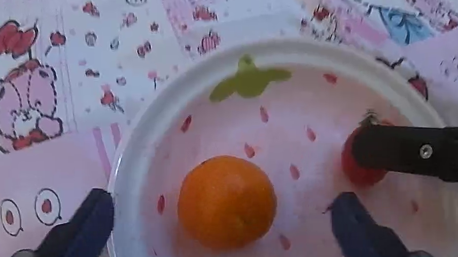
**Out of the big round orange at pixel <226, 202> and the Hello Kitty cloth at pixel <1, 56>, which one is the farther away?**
the Hello Kitty cloth

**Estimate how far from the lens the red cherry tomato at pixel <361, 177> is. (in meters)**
0.156 m

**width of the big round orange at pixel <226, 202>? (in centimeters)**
4.2 cm

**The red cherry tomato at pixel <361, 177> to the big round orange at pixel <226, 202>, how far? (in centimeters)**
8.3 cm

